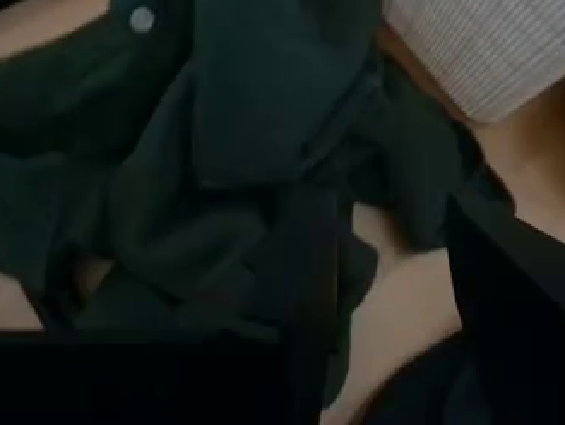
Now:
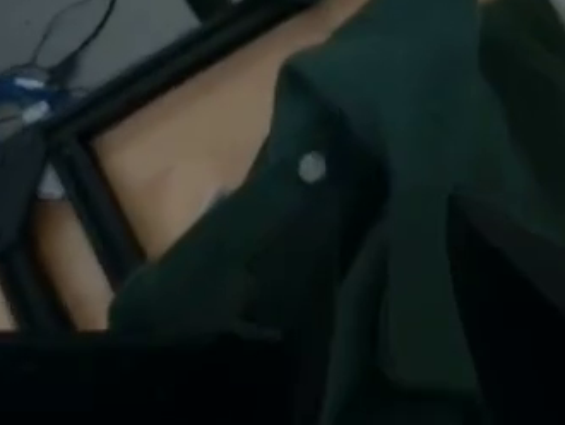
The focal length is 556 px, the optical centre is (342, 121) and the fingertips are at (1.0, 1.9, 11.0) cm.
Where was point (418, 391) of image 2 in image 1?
[226, 191]
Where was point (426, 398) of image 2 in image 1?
[232, 198]
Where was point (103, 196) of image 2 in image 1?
out of view
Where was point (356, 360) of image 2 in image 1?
[175, 165]
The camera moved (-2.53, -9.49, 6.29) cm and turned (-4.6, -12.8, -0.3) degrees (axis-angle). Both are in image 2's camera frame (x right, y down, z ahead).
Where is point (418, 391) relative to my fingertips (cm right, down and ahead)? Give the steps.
Match in image 1: (226, 191)
Lens distortion: small
Corrected for the turn = (226, 191) rotated by (4.6, 12.8, 0.3) degrees = (352, 145)
Parallax in y = 145 − 391 = -246 px
Pixels from centre = 145 − 121 = 24 px
Depth = (focal length × move down − pixels from centre × move ahead) / parallax = (556 × (-9.49) − 24 × 6.29) / (-246) = (-5276.44 − 150.96) / (-246) = -5427.4 / (-246) = 22.1 cm
Right of the camera = (x − centre x) × depth / focal length = (418 − 342) × 22.1 / 556 = 3.0 cm
Down from the camera = (y − centre y) × depth / focal length = (391 − 121) × 22.1 / 556 = 10.7 cm
From the fingertips = (right, down, depth) − fingertips = (3.0, 10.7, 22.1) − (1.0, 1.9, 11.0) = (2.0, 8.8, 11.1) cm
Would closing now pinch that exact spot? no
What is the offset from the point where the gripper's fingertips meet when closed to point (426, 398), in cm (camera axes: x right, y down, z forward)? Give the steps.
Match in image 1: (232, 198)
Lens distortion: small
Corrected for the turn = (232, 198) rotated by (4.6, 12.8, 0.3) degrees = (358, 151)
Parallax in y = 151 − 398 = -247 px
Pixels from centre = 151 − 121 = 30 px
Depth = (focal length × move down − pixels from centre × move ahead) / parallax = (556 × (-9.49) − 30 × 6.29) / (-247) = (-5276.44 − 188.7) / (-247) = -5465.14 / (-247) = 22.1 cm
Right of the camera = (x − centre x) × depth / focal length = (426 − 342) × 22.1 / 556 = 3.3 cm
Down from the camera = (y − centre y) × depth / focal length = (398 − 121) × 22.1 / 556 = 11.0 cm
From the fingertips = (right, down, depth) − fingertips = (3.3, 11.0, 22.1) − (1.0, 1.9, 11.0) = (2.3, 9.1, 11.1) cm
Would closing now pinch that exact spot? no
